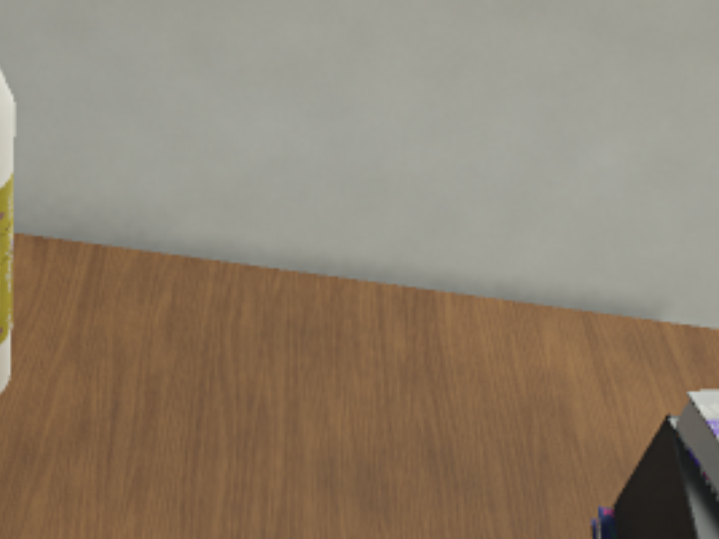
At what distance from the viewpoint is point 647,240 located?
109.3 cm

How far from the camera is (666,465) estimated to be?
51.3 cm

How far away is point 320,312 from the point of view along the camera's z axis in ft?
2.56

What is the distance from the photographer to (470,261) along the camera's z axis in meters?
1.10
